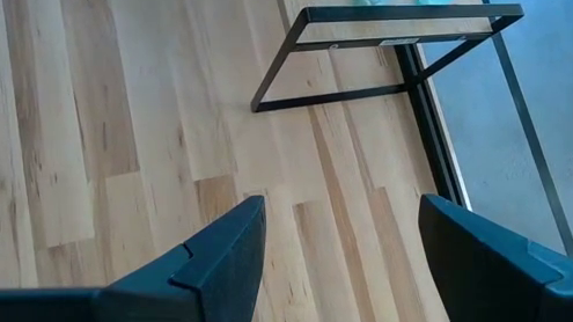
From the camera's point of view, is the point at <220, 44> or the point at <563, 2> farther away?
the point at <563, 2>

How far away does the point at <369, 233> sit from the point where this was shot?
approx. 41.1 cm

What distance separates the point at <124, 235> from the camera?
approx. 34.0 cm

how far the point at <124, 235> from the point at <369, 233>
approx. 24.4 cm

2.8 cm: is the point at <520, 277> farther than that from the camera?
yes

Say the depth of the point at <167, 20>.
approx. 38.8 cm

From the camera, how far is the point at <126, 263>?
approx. 33.7 cm

